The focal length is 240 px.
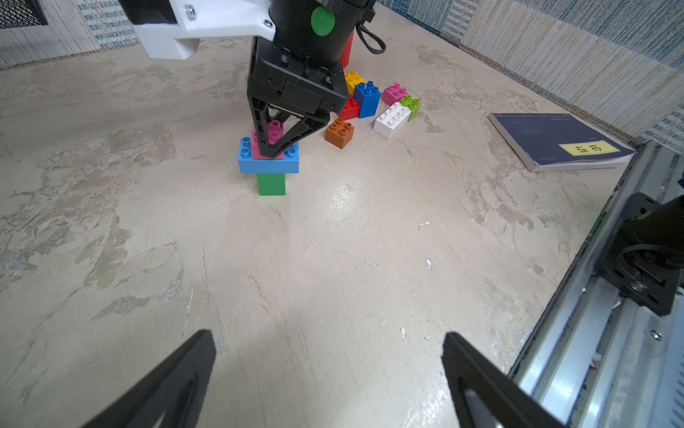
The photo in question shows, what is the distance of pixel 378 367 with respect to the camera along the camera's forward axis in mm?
206

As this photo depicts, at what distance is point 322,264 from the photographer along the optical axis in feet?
0.82

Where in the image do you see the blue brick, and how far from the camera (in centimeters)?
(268, 165), 25.2 centimeters

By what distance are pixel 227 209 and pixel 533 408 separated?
27.6 cm

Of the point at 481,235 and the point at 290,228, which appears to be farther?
the point at 481,235

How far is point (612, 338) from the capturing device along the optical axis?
9.56 inches

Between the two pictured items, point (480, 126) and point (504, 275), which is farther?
point (480, 126)

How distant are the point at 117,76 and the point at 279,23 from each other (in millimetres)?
402

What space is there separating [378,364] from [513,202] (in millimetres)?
279

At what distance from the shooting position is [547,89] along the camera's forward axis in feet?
1.81

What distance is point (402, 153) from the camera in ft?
1.18

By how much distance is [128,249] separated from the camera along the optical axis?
0.24 m

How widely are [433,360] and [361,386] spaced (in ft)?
0.23

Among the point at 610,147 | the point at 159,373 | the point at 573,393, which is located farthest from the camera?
the point at 610,147

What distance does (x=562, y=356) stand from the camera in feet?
0.74

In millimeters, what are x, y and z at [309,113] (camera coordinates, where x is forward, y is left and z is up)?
(192, 18, 70)

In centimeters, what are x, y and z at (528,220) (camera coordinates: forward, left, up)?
(31.6, -26.0, -1.6)

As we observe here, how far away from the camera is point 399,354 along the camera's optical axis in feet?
0.70
